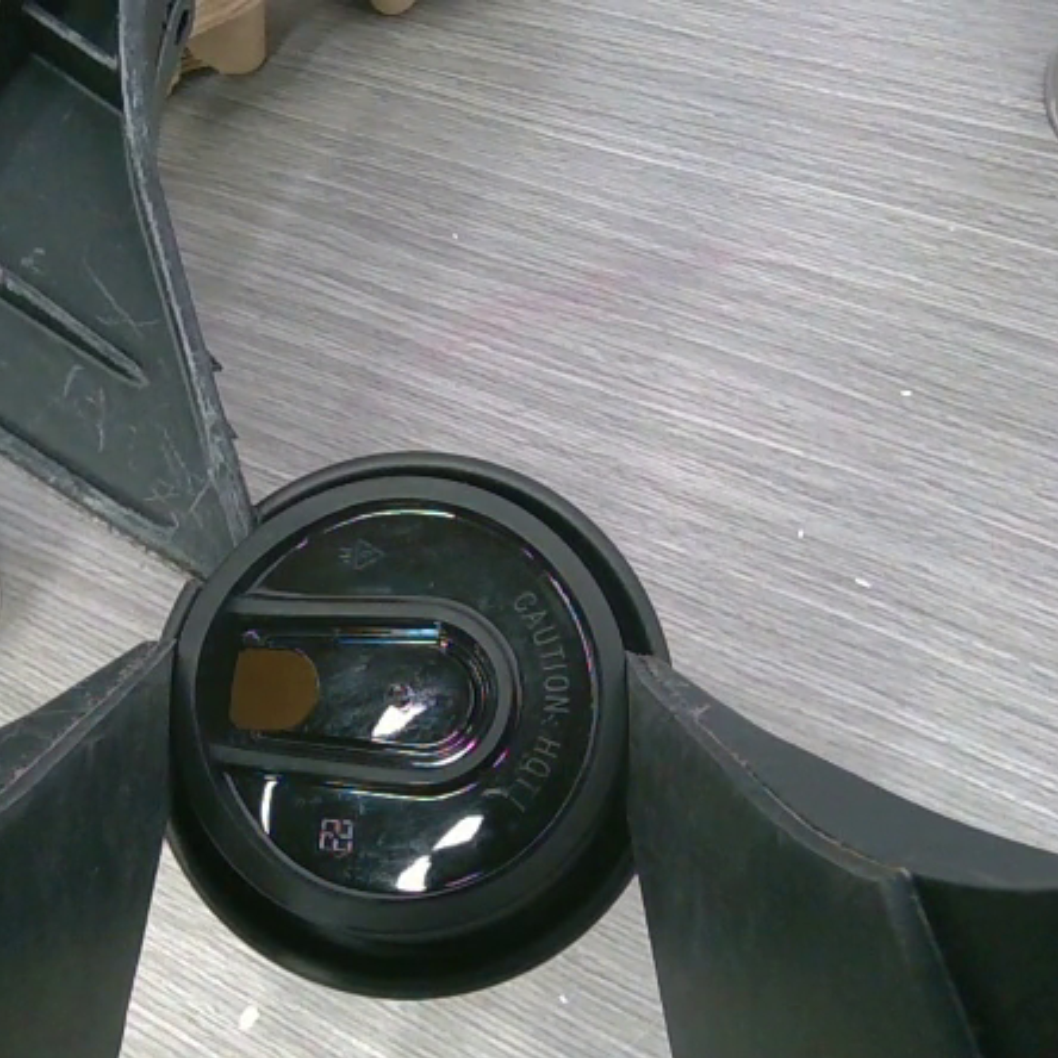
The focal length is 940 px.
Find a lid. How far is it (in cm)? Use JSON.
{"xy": [401, 820], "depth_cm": 13.7}
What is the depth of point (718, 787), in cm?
10.0
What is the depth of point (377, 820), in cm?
13.7
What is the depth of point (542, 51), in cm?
35.5
